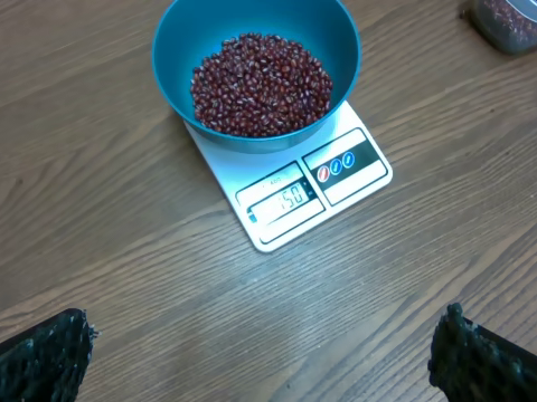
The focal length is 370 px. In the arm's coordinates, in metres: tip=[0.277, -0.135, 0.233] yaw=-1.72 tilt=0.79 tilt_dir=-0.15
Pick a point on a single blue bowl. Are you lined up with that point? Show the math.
Single blue bowl: at (171, 56)
Going straight down, the gripper lands at: (264, 328)
Gap right in the image ≈ -0.083 m
Gap up in the image ≈ 0.221 m
Image right, in the arm's axes = (cos(yaw), sin(yaw)) = (cos(-1.72), sin(-1.72)) = (-0.149, -0.989)
Image up, in the arm's axes = (-sin(yaw), cos(yaw)) = (0.989, -0.149)
Move = gap right * image right + gap up * image up = -0.083 * (-0.149, -0.989) + 0.221 * (0.989, -0.149) = (0.231, 0.049) m
Target = tip + move = (0.277, -0.135) + (0.231, 0.049) = (0.508, -0.086) m
Length of the move = sqrt(0.231^2 + 0.049^2) = 0.236 m
Lined up (within 0.02 m)? 0.236 >= 0.02, so no
